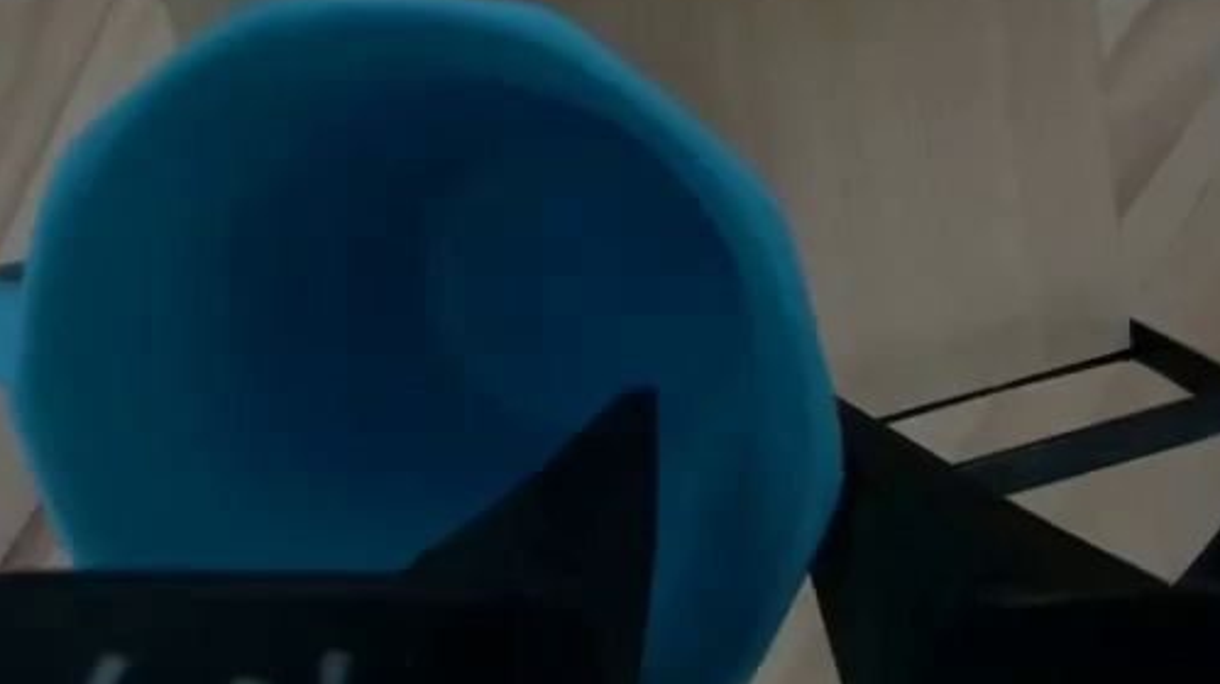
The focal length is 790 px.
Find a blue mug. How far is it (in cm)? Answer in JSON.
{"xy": [402, 235], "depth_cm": 15.6}
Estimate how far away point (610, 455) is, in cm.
8.3
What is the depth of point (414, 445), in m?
0.149
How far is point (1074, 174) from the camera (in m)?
0.192
